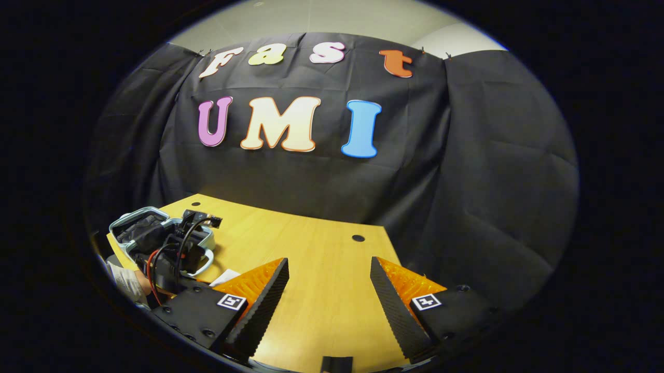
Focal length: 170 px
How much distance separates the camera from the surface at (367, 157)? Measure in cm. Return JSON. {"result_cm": 76.4}
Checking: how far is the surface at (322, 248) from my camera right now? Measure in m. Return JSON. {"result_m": 0.553}
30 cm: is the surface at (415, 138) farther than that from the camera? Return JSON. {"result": true}
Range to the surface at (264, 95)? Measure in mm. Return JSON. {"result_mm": 660}
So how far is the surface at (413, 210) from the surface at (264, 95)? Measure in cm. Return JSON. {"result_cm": 105.0}
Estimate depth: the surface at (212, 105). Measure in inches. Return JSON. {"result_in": 24.8}
